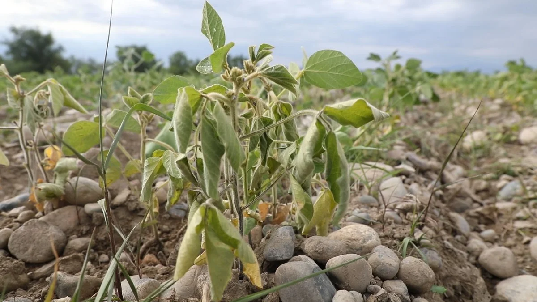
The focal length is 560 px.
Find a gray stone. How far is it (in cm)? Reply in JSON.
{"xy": [36, 242], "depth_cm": 76.6}
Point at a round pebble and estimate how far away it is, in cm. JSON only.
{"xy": [416, 274], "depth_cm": 66.2}
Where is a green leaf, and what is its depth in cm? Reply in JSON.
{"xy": [338, 175], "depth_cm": 53.7}
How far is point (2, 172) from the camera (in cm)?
108.6
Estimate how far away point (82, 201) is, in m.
0.86
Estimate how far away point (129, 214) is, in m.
0.86
